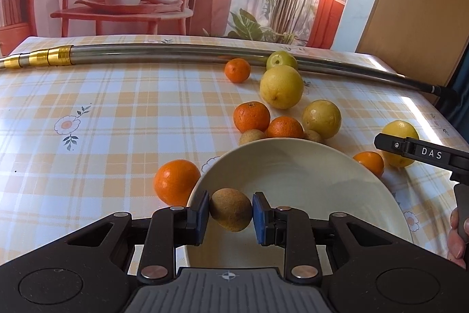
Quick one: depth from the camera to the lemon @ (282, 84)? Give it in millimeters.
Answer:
Roughly 292mm
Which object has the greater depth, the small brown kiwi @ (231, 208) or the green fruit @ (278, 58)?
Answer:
The green fruit
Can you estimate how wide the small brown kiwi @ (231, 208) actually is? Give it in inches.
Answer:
Roughly 1.0in
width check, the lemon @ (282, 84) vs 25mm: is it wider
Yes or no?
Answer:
Yes
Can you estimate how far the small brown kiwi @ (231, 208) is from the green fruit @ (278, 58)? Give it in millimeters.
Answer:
Roughly 279mm
